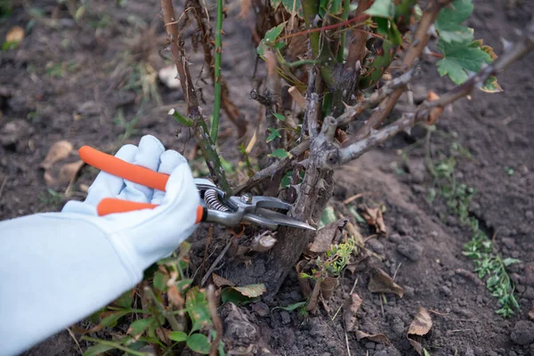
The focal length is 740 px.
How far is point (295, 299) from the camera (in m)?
0.733
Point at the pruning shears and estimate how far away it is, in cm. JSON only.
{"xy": [206, 190], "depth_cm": 67.6}
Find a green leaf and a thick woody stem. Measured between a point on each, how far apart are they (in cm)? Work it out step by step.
Green leaf: pixel (460, 60), depth ≈ 60.4 cm
Thick woody stem: pixel (432, 105), depth ≈ 58.9 cm
Gap in the image plane ≈ 4.6 cm
Depth gap = 60.4 - 58.9 = 1.5 cm
Distance = √(gap in the image plane² + depth gap²) = √(4.6² + 1.5²) = 4.8 cm
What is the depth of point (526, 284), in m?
0.801
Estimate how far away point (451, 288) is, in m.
0.801
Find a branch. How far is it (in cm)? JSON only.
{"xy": [314, 129], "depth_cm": 64.9}
